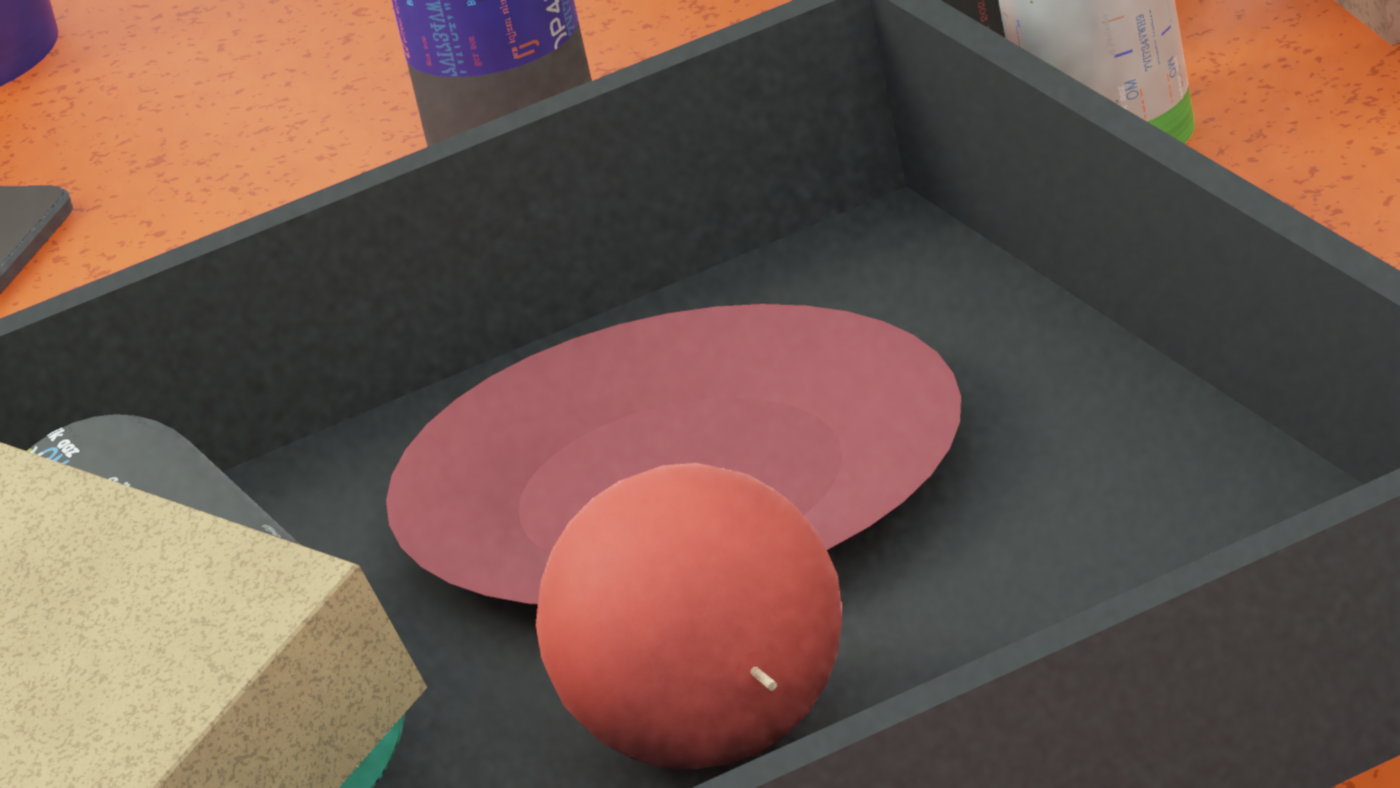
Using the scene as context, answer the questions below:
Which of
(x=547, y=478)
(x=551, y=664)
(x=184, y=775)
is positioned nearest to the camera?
(x=184, y=775)

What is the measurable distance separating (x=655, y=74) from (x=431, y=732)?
0.274 metres

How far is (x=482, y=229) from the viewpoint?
1.741 meters

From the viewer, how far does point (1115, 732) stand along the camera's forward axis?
1421 millimetres

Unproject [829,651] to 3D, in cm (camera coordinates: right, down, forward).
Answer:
(3.5, 6.9, 150.1)

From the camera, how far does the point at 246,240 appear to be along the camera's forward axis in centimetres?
170.3

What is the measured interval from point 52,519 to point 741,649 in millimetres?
186

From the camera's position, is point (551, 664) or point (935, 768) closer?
point (935, 768)

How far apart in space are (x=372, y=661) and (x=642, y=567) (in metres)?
0.087

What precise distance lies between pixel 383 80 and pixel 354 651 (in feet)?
1.873

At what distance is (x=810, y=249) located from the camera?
1.782 m

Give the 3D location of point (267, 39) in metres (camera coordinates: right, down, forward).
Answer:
(-0.156, -0.128, 2.017)

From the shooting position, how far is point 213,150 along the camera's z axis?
194.3 centimetres

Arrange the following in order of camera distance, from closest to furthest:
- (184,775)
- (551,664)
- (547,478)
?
1. (184,775)
2. (551,664)
3. (547,478)

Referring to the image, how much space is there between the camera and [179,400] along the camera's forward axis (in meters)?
1.712

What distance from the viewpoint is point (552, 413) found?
170.0 centimetres

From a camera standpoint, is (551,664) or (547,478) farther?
(547,478)

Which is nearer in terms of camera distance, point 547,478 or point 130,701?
point 130,701

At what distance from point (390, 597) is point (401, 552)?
2.6cm

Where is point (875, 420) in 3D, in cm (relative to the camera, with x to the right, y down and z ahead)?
(5.2, 0.8, 165.6)

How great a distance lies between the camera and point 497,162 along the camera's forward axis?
173.5 centimetres

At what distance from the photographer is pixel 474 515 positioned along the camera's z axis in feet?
5.420

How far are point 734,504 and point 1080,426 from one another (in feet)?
0.627
